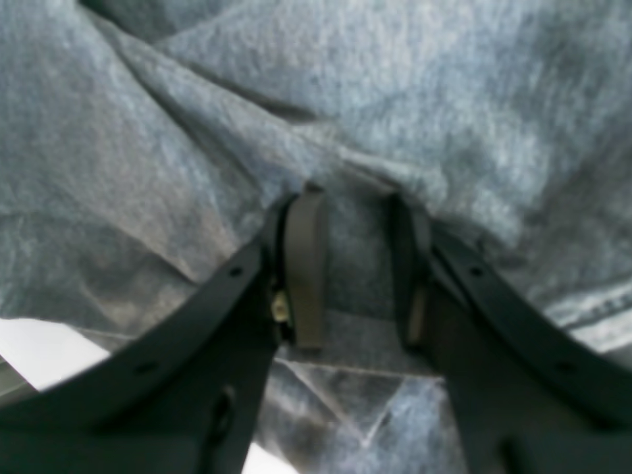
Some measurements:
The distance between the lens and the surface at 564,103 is 8.4 centimetres.
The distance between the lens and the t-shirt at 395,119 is 10.1 centimetres.
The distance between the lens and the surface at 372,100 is 10.1 centimetres.
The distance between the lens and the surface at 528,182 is 9.2 centimetres.
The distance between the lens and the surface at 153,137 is 12.7 centimetres.
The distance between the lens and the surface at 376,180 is 10.5 centimetres.
